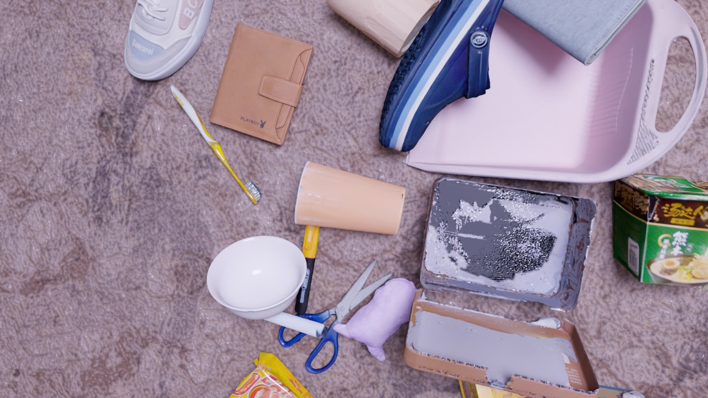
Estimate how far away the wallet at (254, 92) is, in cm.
64.0
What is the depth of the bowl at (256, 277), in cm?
62.6
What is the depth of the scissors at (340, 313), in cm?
65.0
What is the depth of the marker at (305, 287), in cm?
64.5
